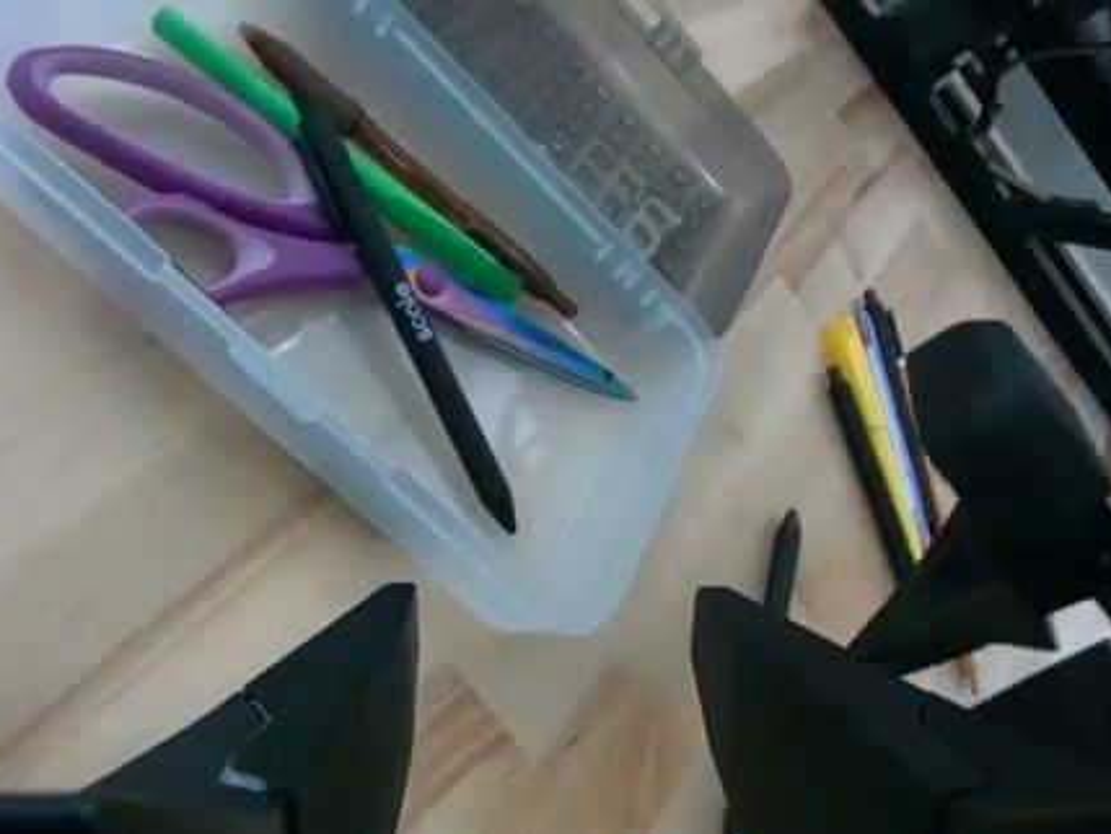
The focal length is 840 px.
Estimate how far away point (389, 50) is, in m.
0.276
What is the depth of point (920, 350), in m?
0.225
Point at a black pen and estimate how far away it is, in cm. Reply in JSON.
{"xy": [322, 146], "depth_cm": 25.6}
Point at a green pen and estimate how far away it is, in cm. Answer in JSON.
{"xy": [459, 255], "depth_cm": 27.8}
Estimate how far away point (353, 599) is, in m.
0.227
